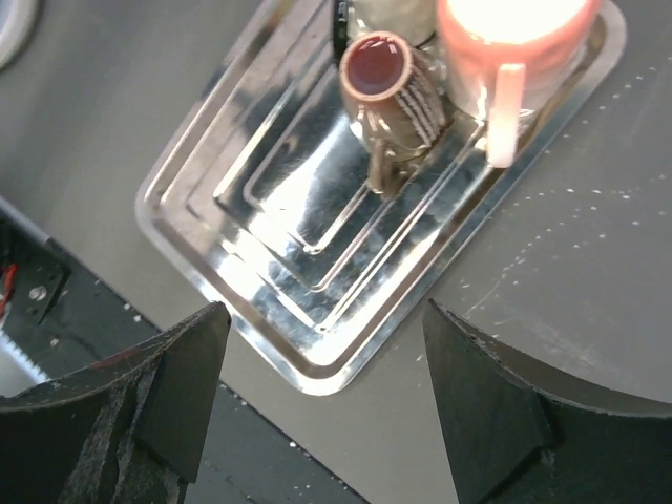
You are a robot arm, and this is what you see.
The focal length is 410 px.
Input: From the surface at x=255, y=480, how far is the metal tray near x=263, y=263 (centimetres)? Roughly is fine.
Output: 18 centimetres
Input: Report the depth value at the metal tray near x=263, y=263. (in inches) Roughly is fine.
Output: 14 inches
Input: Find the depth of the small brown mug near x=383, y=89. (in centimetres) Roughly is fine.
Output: 23 centimetres
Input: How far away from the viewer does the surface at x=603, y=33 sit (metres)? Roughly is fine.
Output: 0.27 metres
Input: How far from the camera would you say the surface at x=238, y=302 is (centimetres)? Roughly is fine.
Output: 35 centimetres
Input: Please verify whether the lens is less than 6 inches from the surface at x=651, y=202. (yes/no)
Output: No
